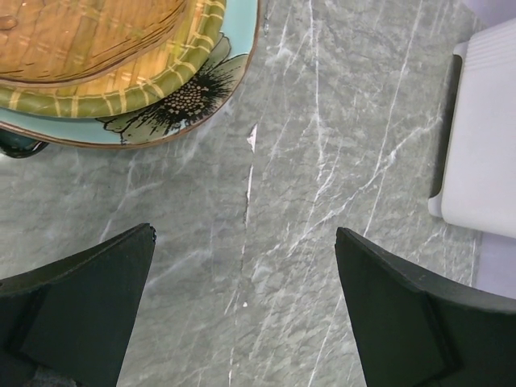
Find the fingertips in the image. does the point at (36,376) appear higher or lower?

The point at (36,376) is lower in the image.

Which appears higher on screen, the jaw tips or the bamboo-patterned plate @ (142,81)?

The bamboo-patterned plate @ (142,81) is higher in the 2D image.

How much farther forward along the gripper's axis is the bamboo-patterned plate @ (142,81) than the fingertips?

The bamboo-patterned plate @ (142,81): 7.3 centimeters.

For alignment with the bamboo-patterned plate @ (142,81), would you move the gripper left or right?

Confirmed: left.

